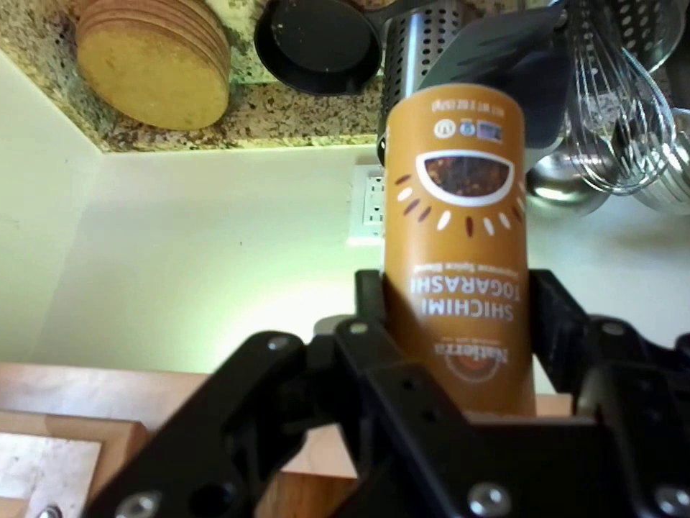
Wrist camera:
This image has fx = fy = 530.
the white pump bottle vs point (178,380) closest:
no white pump bottle in this image
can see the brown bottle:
yes
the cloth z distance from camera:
not found
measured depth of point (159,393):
27.0 cm
